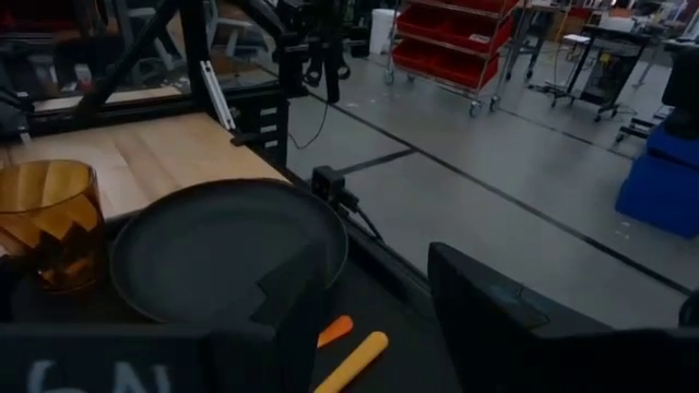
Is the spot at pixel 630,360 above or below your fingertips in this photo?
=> below
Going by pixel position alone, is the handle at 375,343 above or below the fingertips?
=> below
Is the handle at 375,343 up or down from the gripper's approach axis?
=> down
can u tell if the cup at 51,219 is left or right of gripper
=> left
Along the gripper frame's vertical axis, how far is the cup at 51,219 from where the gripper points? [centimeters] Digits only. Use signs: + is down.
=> 6.3
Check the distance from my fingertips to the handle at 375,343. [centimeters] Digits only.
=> 25.8
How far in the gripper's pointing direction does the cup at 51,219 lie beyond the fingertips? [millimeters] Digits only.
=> 178
